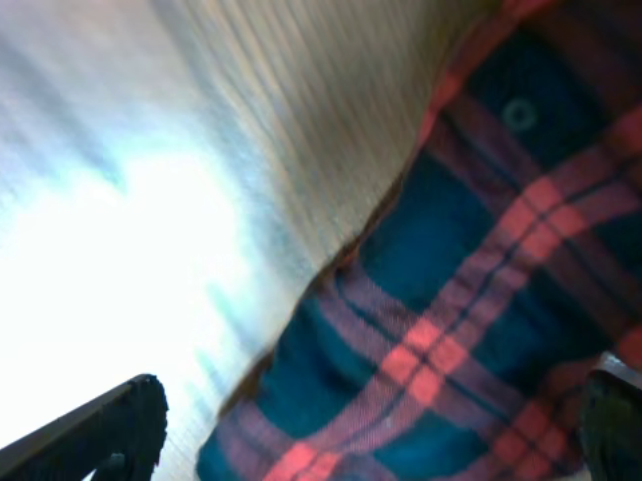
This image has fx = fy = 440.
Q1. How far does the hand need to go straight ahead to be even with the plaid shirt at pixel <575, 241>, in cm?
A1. 8.9 centimetres

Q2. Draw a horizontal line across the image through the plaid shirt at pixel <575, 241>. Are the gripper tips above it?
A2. no

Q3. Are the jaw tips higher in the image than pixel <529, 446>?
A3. yes

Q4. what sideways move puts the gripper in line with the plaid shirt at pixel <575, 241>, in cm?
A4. right 8.8 centimetres

